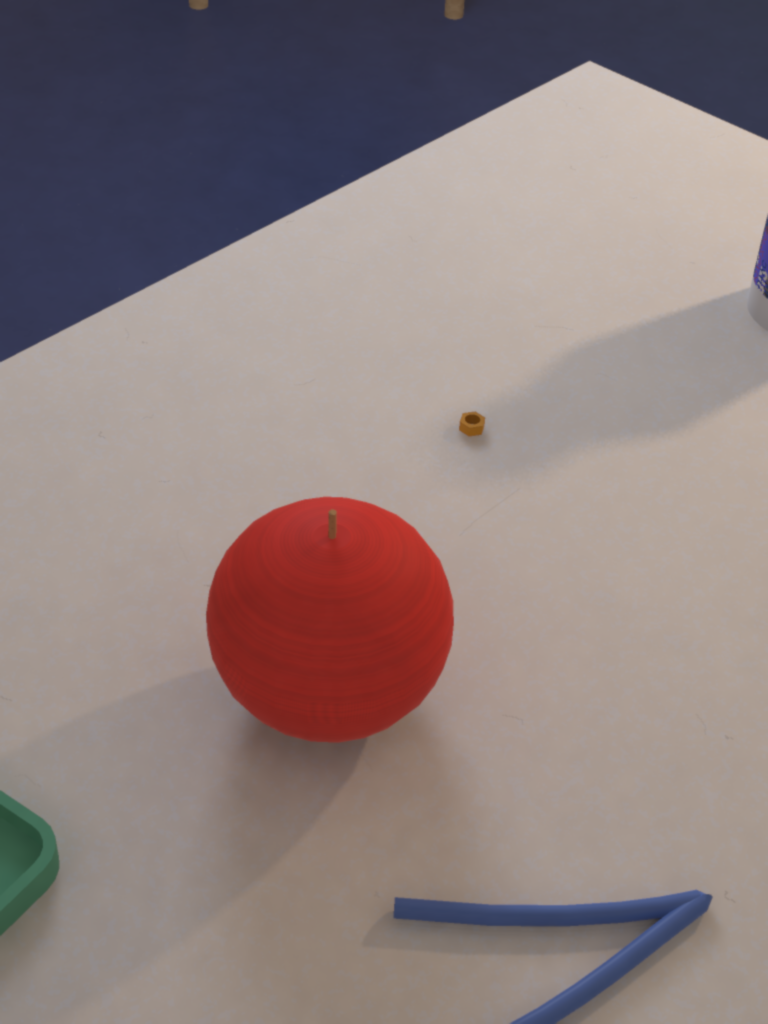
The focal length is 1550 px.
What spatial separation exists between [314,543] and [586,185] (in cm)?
37.1

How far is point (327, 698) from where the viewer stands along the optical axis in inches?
18.71

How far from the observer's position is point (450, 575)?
0.578 meters

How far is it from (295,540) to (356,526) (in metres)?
0.020

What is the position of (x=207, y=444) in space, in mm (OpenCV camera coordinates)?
(-71, -27, 627)

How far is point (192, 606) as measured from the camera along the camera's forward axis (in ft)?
1.841

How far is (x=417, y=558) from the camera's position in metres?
0.489

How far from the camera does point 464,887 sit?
1.572 feet

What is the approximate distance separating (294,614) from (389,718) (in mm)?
49

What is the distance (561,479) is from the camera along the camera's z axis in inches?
24.39

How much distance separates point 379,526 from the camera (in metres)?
0.491

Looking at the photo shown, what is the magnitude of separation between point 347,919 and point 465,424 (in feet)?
0.765

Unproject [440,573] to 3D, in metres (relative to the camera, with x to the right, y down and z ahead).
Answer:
(0.018, 0.020, 0.498)

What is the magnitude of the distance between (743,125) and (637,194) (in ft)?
4.670

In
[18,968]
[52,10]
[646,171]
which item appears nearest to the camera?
[18,968]

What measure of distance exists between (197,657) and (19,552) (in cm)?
8.6

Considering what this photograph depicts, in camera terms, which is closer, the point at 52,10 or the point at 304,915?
the point at 304,915

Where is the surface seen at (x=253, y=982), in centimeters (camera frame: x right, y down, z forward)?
(-3.8, 13.7, 45.3)

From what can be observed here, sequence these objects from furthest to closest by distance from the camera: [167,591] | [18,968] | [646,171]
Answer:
[646,171]
[167,591]
[18,968]

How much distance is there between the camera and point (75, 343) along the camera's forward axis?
2.206 ft

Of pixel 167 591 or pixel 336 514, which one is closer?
pixel 336 514

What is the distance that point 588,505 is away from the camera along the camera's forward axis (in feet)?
1.997
